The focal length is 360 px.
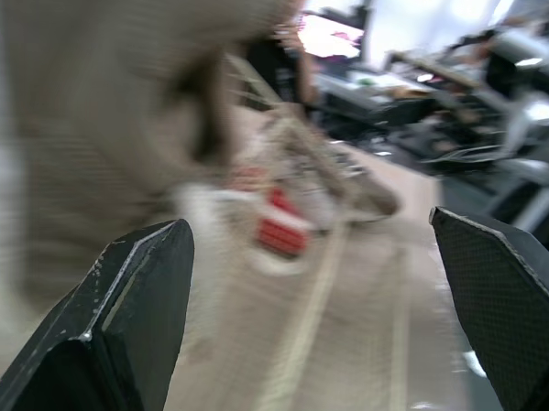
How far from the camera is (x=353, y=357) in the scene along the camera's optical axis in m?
0.325

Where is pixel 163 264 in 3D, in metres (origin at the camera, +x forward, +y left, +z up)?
(0.076, 0.023, -0.012)

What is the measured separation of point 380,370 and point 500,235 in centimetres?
28.8

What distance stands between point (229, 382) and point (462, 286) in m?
0.237

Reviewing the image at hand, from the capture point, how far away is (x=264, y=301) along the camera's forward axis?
35.3 cm

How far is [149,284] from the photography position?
6.8cm

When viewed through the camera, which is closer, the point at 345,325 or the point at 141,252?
the point at 141,252

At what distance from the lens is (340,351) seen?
0.328 metres

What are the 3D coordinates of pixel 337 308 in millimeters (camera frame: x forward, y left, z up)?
(370, -64, -105)

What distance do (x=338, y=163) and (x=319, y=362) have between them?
0.289m

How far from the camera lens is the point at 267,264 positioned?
1.289 feet

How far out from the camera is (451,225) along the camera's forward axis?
92 millimetres

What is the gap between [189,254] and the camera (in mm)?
98

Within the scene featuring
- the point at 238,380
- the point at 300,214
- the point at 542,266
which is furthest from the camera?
the point at 300,214

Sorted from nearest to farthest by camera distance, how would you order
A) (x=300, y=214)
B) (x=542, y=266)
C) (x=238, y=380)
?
(x=542, y=266), (x=238, y=380), (x=300, y=214)

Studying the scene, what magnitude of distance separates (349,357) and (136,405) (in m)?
0.294

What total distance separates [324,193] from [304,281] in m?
0.157

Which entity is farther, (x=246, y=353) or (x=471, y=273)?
(x=246, y=353)

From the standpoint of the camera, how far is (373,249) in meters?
0.467

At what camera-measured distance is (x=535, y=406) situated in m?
0.063

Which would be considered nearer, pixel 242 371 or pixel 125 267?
pixel 125 267

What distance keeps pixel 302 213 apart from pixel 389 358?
202 millimetres

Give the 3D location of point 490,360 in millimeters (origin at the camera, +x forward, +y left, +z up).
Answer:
(75, -45, -32)
